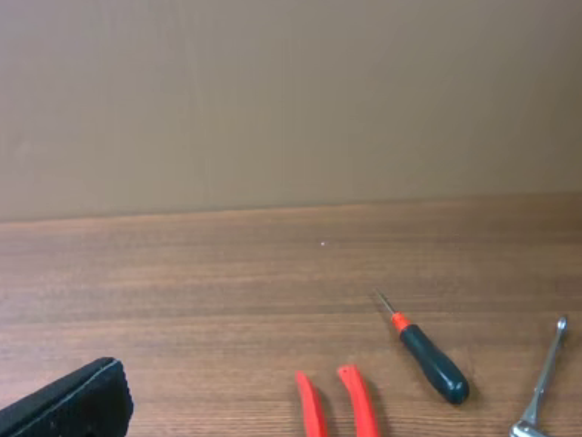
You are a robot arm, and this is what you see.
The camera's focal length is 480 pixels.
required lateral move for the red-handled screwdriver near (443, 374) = right
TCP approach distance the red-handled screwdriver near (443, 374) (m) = 0.182
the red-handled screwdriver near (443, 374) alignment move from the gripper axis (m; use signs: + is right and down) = [0.055, 0.169]
